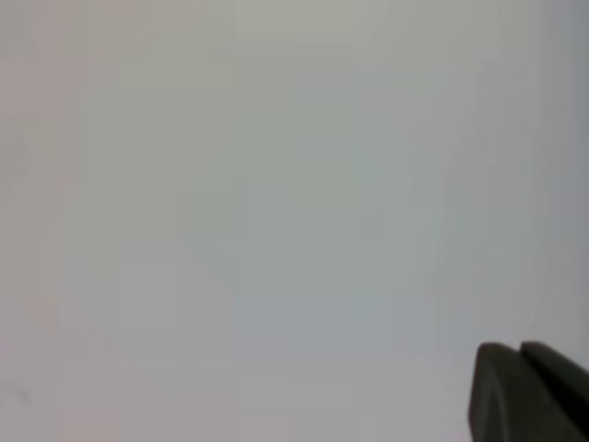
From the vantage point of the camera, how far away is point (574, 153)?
1.456 ft

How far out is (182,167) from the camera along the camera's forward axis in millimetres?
461

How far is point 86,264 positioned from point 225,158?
15.0cm

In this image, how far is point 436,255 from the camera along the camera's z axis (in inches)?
18.14

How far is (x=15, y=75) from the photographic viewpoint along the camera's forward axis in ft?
1.50

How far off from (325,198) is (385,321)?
117 mm

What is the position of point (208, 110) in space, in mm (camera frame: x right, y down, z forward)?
(-61, -102, 452)

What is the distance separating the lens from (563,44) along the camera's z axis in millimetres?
429

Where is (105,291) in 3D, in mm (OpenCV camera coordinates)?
(-153, 46, 482)

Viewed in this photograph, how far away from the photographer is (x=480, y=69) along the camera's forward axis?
435mm

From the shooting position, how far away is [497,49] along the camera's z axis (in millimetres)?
431

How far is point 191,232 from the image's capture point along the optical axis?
470mm

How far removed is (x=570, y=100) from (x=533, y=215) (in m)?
0.09

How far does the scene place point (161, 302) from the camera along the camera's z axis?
0.48 m

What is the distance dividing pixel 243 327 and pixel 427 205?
185 mm

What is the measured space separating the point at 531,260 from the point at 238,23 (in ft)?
0.99

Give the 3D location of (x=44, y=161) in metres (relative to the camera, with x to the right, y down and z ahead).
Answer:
(-0.198, -0.063, 0.466)

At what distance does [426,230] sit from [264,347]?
0.554 ft
